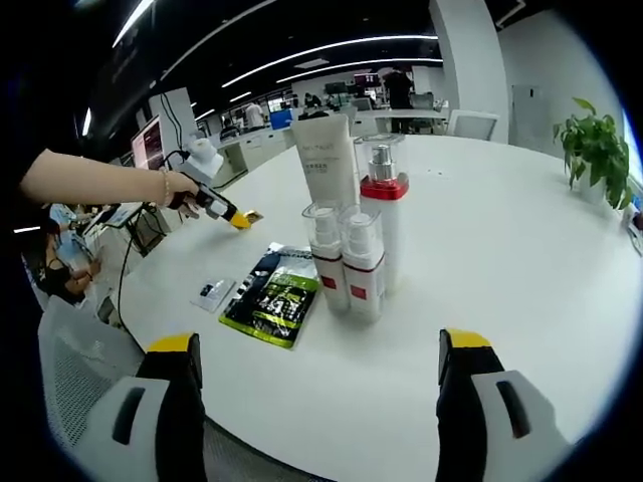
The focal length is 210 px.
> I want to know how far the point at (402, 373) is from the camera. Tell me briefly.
15.4 centimetres, roughly.
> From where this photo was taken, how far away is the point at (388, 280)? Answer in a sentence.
Its depth is about 21.3 centimetres.
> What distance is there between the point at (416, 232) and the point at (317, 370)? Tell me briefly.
Approximately 24.4 centimetres.
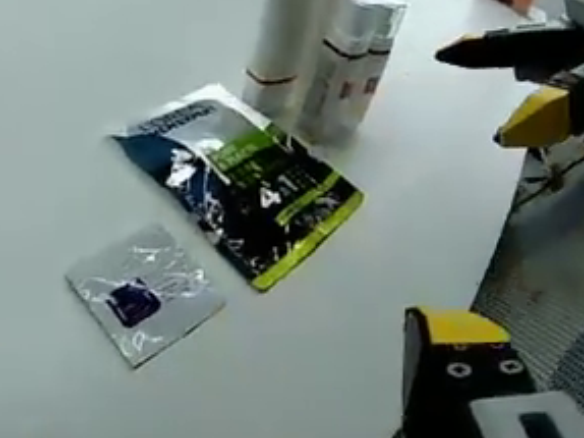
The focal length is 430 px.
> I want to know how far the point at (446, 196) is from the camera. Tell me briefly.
36.1 centimetres, roughly.
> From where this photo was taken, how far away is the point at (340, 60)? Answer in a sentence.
Its depth is about 29.5 centimetres.
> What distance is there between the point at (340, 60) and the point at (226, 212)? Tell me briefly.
Approximately 13.5 centimetres.
